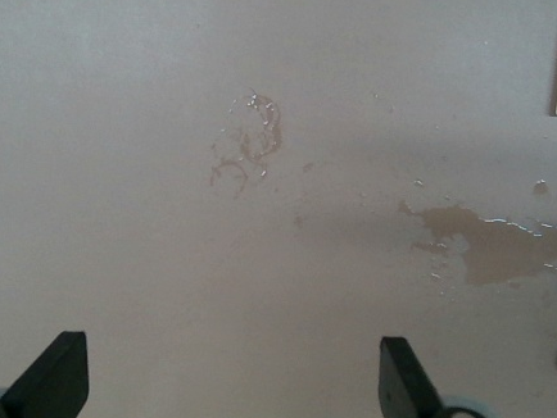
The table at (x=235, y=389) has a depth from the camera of 66.3 centimetres.
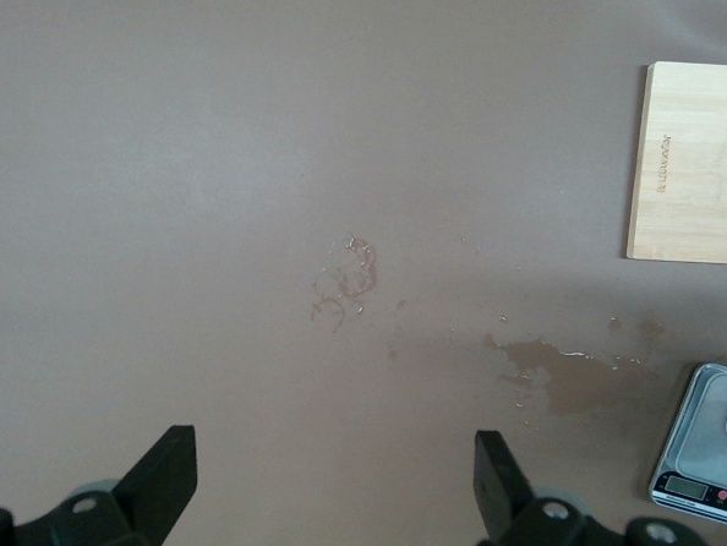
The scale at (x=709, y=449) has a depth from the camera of 59.8 centimetres.
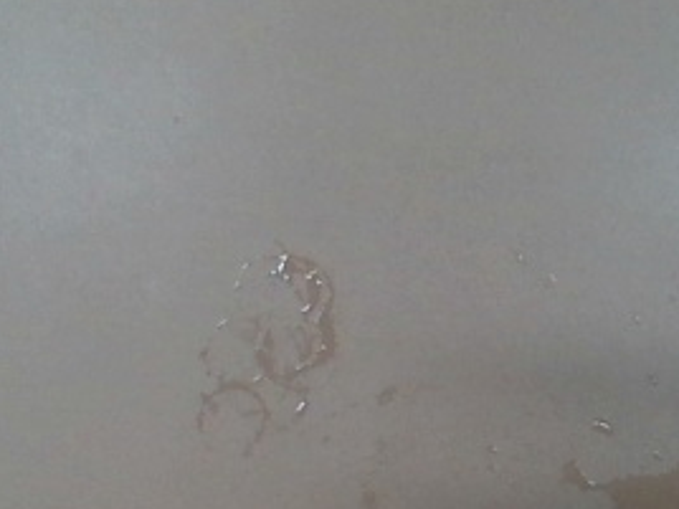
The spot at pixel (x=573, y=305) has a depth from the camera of 60.0 centimetres.
